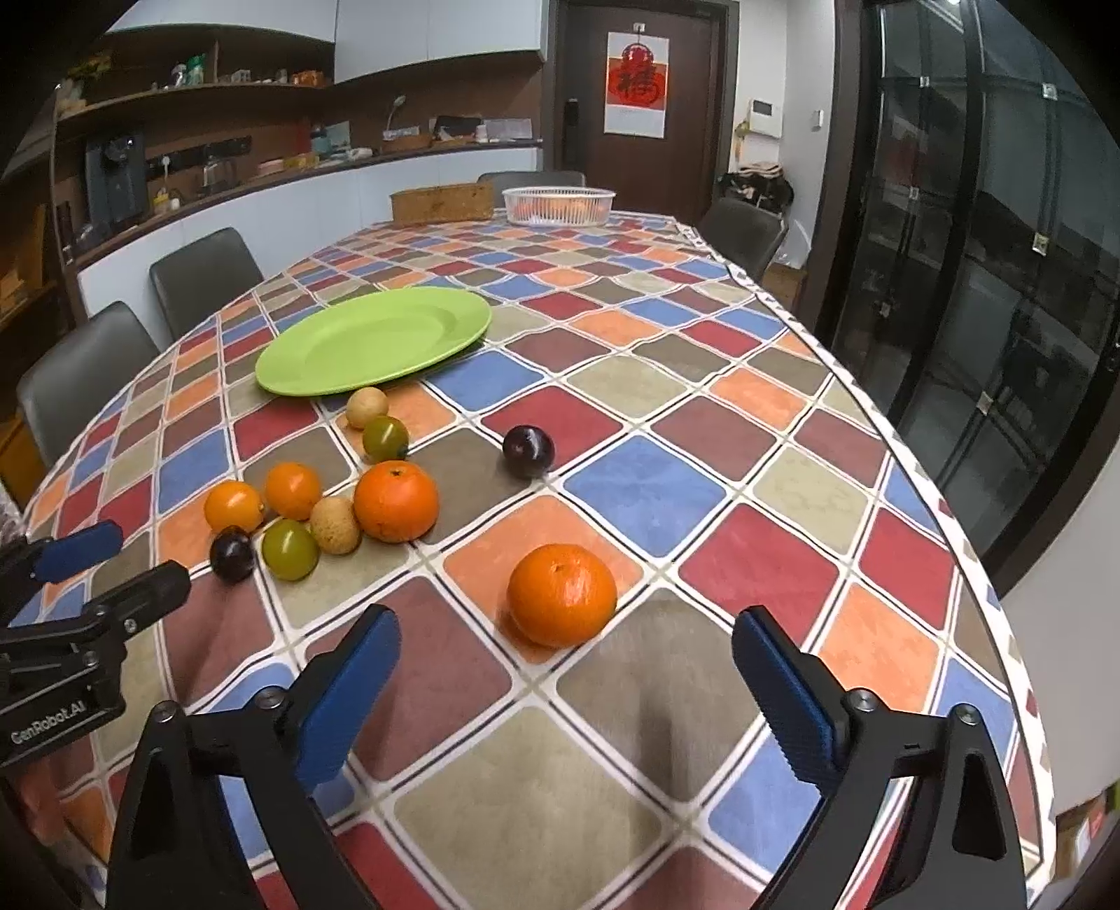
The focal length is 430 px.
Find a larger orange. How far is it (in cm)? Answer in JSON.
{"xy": [561, 592], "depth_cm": 14.4}
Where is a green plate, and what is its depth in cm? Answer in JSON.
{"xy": [371, 339], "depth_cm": 35.1}
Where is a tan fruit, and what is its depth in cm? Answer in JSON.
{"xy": [336, 532], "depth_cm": 17.3}
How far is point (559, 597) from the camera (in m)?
0.14
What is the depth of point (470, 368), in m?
0.32
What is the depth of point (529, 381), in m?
0.30
